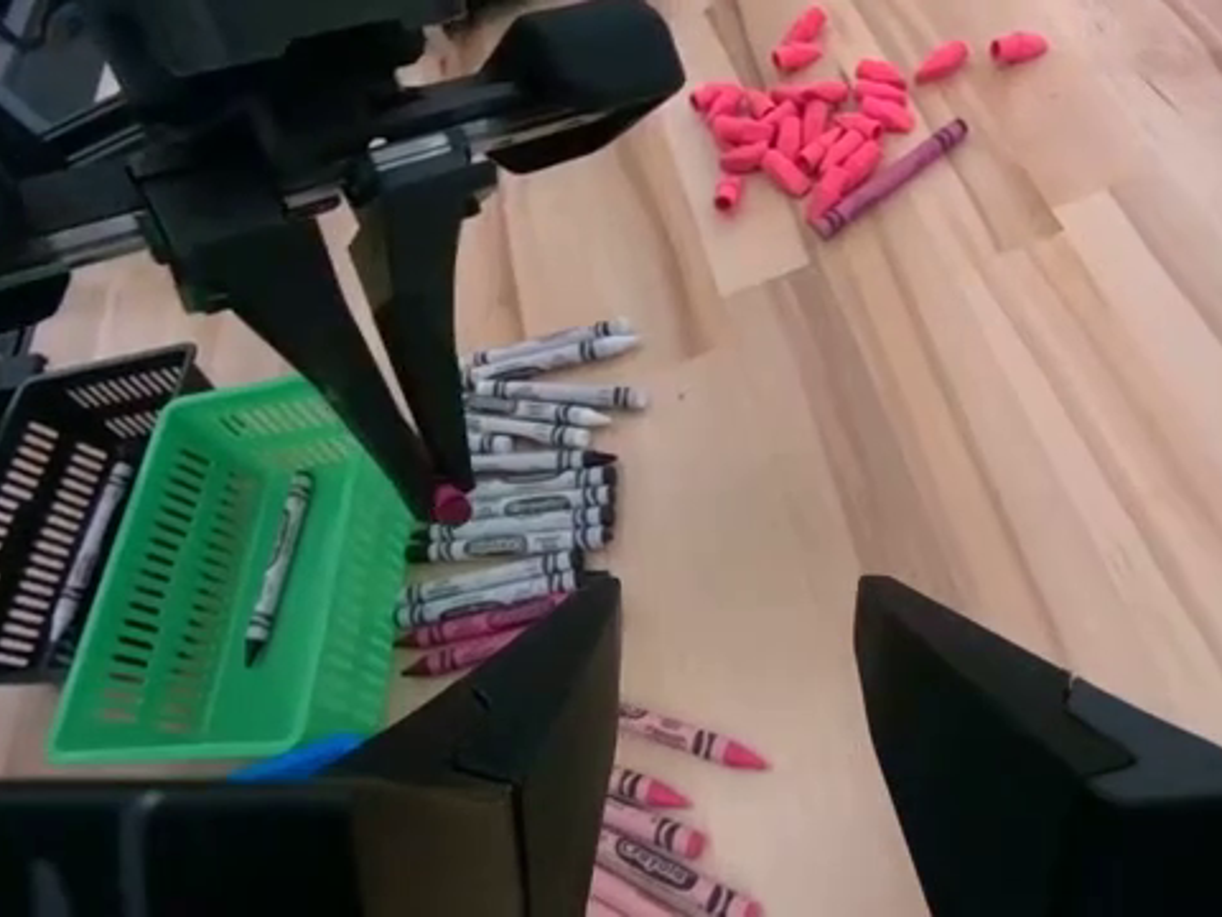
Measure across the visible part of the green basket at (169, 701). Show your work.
Actual size: about 11.5 cm
Opposite edges: (107, 560), (392, 599)
Size in the image = sqrt((392 - 107)^2 + (599 - 560)^2) = 288 px
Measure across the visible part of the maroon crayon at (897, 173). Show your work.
Actual size: about 8.2 cm
Opposite edges: (818, 231), (966, 123)
Size in the image = sqrt((966 - 818)^2 + (231 - 123)^2) = 183 px
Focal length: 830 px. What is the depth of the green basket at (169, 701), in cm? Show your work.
Depth = focal length * actual size / size in the image = 830 * 11.5 / 288 = 33.1 cm
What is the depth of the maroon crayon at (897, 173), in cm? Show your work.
Depth = focal length * actual size / size in the image = 830 * 8.2 / 183 = 37.2 cm
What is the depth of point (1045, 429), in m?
0.29
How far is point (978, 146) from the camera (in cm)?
36.0
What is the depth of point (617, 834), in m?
0.27
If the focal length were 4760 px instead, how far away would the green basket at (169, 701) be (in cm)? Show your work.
Depth = focal length * actual size / size in the image = 4760 * 11.5 / 288 = 190.1 cm
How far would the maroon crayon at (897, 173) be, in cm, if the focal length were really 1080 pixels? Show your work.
Depth = focal length * actual size / size in the image = 1080 * 8.2 / 183 = 48.4 cm
